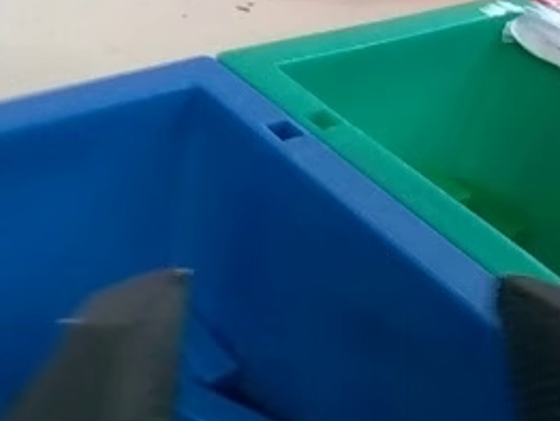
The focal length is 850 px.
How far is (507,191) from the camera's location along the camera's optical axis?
0.925 ft

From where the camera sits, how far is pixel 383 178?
0.173 metres

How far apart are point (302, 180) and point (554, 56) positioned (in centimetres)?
12.1

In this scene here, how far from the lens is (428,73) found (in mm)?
252

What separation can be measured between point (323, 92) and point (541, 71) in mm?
81

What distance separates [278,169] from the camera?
0.175 meters

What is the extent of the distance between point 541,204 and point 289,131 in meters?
0.125

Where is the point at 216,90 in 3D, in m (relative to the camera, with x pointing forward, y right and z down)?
(0.185, -0.014, -0.026)

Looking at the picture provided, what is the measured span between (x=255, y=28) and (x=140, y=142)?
238 millimetres

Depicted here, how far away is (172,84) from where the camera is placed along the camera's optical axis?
182 mm

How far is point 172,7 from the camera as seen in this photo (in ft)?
1.348

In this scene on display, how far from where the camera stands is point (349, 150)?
0.178m

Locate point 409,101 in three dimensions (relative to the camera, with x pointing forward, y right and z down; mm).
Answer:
(254, 39, -32)

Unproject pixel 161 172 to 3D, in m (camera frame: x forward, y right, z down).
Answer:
(0.192, -0.027, -0.009)

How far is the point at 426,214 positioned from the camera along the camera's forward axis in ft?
0.544

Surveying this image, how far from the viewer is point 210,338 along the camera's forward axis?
20.8 centimetres
